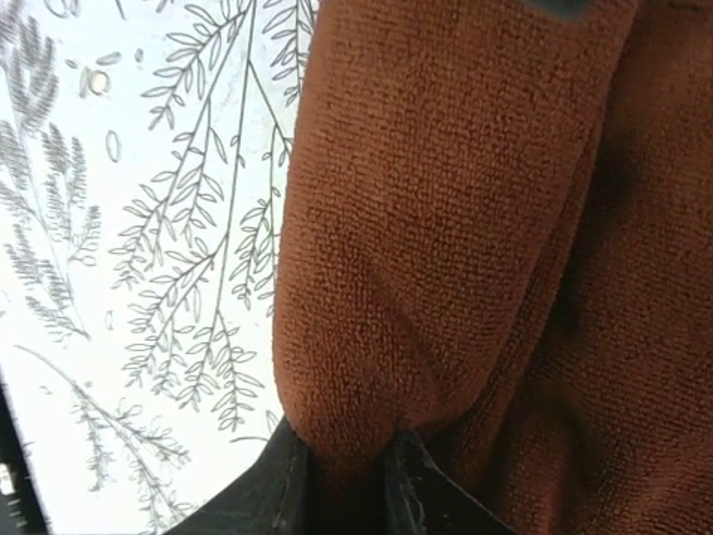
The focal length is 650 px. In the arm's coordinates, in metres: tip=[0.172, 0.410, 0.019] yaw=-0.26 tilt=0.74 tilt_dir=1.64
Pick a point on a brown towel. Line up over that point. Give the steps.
Brown towel: at (685, 283)
Going straight down, the gripper lands at: (369, 404)
Error right in the image ≈ 0.067 m
Error up in the image ≈ 0.034 m
Image right, in the arm's axes = (cos(yaw), sin(yaw)) = (cos(-0.26), sin(-0.26)) = (0.966, -0.257)
Image up, in the arm's axes = (-sin(yaw), cos(yaw)) = (0.257, 0.966)
Move = error right × image right + error up × image up = 0.067 × (0.966, -0.257) + 0.034 × (0.257, 0.966) = (0.073, 0.016) m
Goal = tip + move = (0.172, 0.410) + (0.073, 0.016) = (0.245, 0.426) m
Length of the move = √(0.073² + 0.016²) = 0.075 m
Lined up before the move (within 0.02 m)? 0.075 ≥ 0.02, so no
